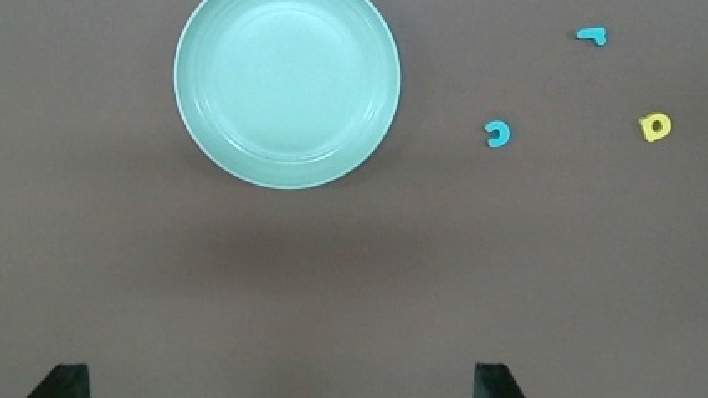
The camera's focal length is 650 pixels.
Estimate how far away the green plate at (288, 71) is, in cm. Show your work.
True size ≈ 19.6 cm
Opposite edges: (174, 76), (399, 76)
Apparent size = 399 - 174 = 225 px
Depth = focal length · true size / apparent size = 650 · 19.6 / 225 = 56.6 cm
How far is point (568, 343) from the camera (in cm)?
65.3
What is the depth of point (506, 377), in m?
0.137
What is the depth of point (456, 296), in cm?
64.1
